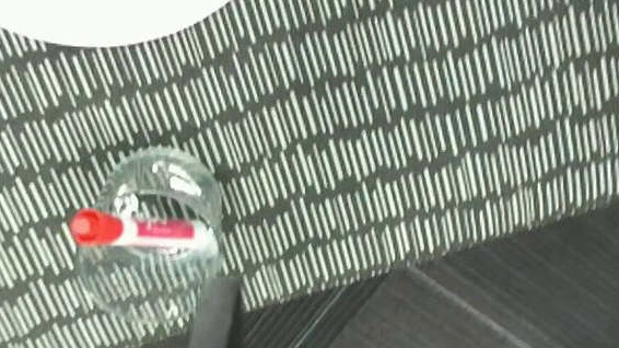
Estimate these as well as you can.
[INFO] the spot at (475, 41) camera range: 512 mm
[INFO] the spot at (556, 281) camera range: 1210 mm
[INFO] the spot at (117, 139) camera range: 509 mm
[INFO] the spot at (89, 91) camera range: 498 mm
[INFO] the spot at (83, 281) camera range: 535 mm
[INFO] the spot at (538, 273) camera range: 1200 mm
